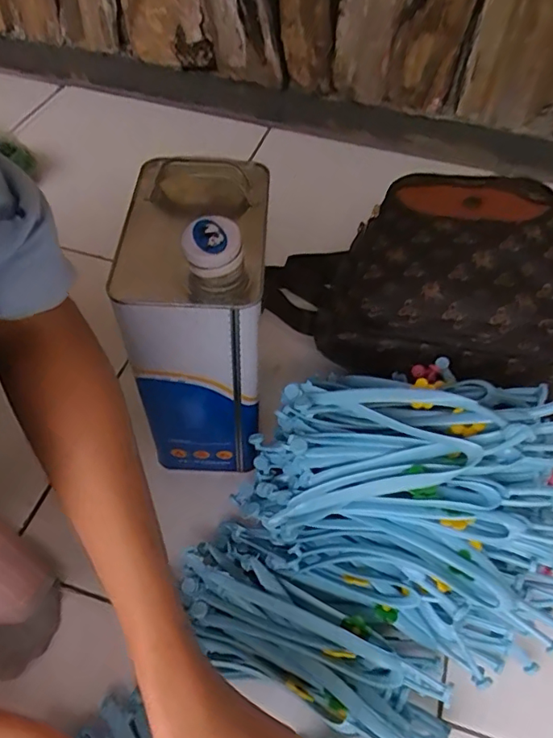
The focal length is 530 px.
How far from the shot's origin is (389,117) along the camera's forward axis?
0.83 m

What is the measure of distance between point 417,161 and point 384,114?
8.8cm

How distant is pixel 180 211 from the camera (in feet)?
1.41

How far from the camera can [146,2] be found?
81.9 centimetres

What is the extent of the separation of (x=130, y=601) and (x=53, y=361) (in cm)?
13.6

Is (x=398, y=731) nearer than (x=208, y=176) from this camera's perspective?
Yes

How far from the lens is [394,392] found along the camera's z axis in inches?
15.64

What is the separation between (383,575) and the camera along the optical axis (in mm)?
399

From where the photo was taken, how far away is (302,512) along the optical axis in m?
0.40

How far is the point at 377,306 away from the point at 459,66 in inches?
18.99

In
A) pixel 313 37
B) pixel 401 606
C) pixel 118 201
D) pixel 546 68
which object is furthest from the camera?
pixel 118 201

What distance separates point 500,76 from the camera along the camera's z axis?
763mm

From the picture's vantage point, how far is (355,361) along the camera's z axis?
0.55 meters

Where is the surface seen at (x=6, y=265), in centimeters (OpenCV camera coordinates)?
(-12.9, -4.9, 25.3)

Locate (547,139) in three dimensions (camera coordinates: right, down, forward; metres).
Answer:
(0.401, -0.338, 0.802)

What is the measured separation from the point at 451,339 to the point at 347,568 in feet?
0.77

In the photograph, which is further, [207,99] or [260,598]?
[207,99]

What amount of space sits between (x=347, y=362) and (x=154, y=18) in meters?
0.64

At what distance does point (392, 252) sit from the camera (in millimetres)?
534

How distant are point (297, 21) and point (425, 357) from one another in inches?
22.21

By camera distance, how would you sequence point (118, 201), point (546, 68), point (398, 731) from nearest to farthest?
point (398, 731)
point (546, 68)
point (118, 201)

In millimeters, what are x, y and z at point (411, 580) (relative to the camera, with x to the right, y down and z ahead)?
(100, 158, 384)

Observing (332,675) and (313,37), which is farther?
(313,37)
